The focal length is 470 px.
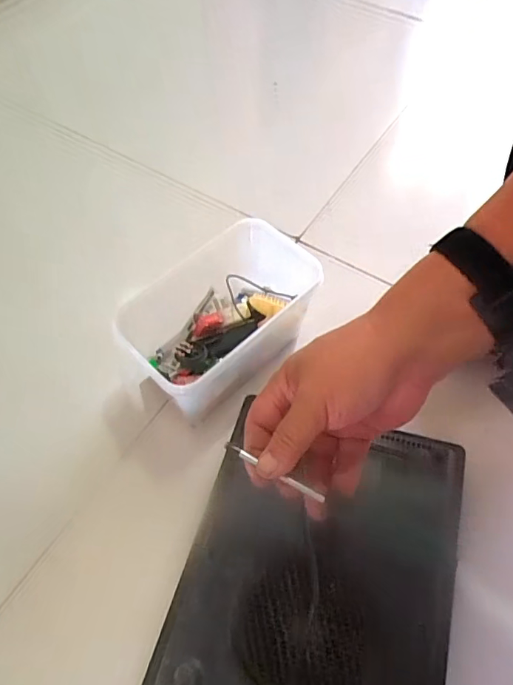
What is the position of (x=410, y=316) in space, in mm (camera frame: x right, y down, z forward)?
(92, -16, 282)

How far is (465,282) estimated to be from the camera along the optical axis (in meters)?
0.268

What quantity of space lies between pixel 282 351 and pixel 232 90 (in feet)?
4.548

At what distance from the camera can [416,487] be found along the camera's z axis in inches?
20.60

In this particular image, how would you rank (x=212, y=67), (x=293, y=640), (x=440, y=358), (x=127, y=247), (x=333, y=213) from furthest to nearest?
(x=212, y=67) → (x=127, y=247) → (x=333, y=213) → (x=293, y=640) → (x=440, y=358)

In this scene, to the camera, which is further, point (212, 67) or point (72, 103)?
point (212, 67)

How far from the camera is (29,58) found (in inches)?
50.74

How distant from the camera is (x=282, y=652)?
1.425ft

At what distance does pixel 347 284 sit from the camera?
0.757 meters

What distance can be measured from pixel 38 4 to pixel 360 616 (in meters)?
1.528

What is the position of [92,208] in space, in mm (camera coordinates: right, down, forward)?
(-357, -291, 1024)

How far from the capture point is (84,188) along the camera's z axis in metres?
0.993

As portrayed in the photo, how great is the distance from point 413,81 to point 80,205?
119.4 centimetres

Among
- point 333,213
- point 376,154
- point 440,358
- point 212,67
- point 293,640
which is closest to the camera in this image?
point 440,358

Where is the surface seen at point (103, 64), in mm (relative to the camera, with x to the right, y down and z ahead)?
(-460, -832, 1414)

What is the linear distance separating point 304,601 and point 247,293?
0.413 m

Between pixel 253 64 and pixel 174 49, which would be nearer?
pixel 174 49

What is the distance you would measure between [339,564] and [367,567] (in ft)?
0.101

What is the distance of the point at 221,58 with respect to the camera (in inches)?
64.24

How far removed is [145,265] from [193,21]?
0.928m

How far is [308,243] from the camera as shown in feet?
2.555

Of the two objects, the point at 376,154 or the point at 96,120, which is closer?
the point at 376,154

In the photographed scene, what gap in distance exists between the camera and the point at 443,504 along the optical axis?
20.50 inches
